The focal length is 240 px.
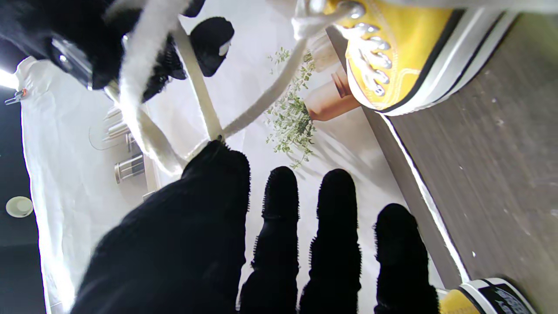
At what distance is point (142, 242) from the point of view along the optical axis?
58 millimetres

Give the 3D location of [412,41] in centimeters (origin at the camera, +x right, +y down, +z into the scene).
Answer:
(5.8, -5.3, 9.7)

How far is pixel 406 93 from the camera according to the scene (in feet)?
0.453

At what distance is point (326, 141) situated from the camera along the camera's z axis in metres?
0.493

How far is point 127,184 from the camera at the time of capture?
634 millimetres

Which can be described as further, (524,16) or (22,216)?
(22,216)

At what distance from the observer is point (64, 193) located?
687mm

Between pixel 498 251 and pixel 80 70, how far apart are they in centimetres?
26.0

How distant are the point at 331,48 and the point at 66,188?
2.667ft

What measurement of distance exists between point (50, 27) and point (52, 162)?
880 millimetres

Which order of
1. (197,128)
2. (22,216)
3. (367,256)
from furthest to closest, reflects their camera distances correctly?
(22,216) > (197,128) > (367,256)

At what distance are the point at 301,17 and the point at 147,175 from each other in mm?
626

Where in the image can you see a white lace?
(260, 104)

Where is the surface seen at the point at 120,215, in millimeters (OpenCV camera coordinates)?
(-394, 120, 625)

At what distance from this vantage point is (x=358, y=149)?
0.467 m

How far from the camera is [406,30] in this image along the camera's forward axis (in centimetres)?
9.3

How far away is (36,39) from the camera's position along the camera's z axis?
0.236ft

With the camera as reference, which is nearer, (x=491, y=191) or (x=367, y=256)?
(x=491, y=191)
